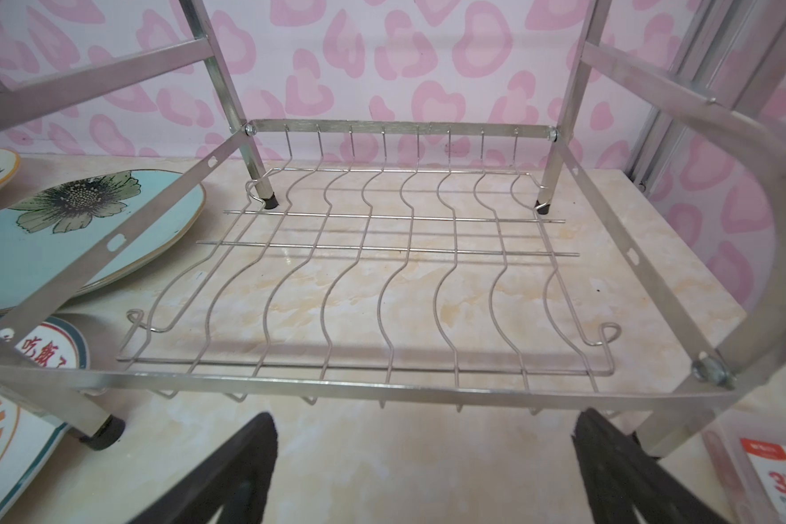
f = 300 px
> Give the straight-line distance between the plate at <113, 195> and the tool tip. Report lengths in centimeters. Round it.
44 centimeters
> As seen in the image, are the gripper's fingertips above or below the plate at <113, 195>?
below
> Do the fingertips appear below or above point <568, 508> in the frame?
above
